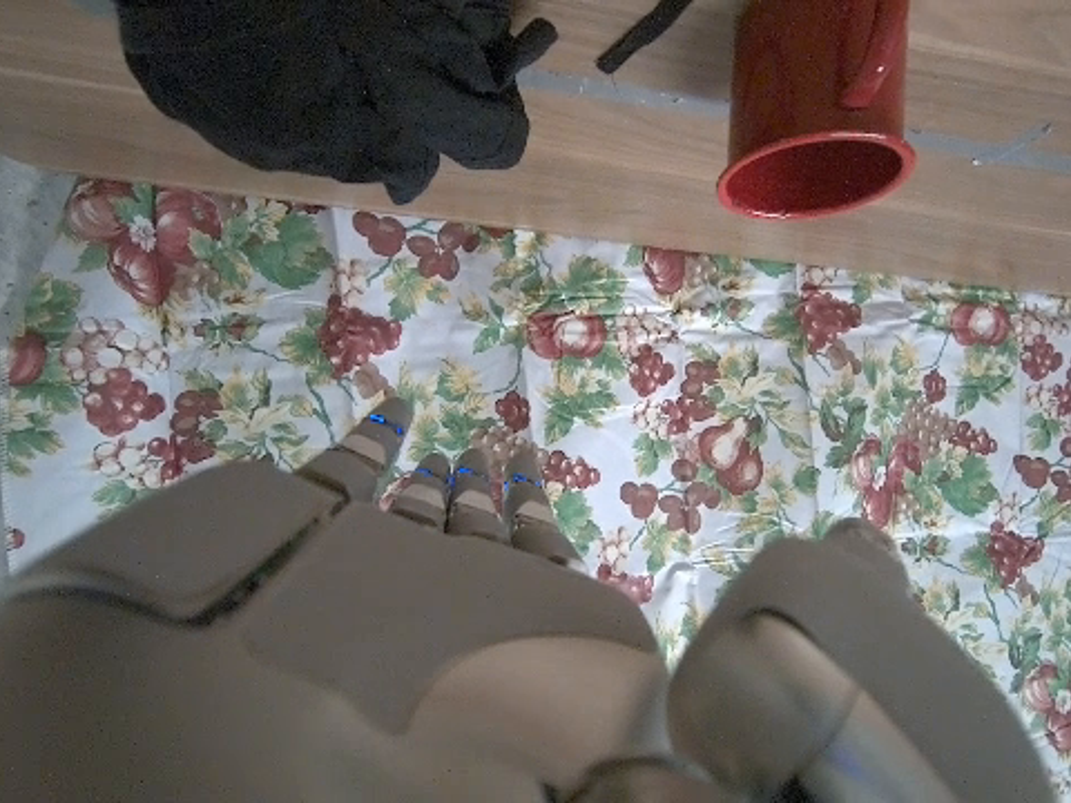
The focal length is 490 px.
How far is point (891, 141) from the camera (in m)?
0.21
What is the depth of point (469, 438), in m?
0.57
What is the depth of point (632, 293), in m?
0.59
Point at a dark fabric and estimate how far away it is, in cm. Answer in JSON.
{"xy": [331, 88], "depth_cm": 19.4}
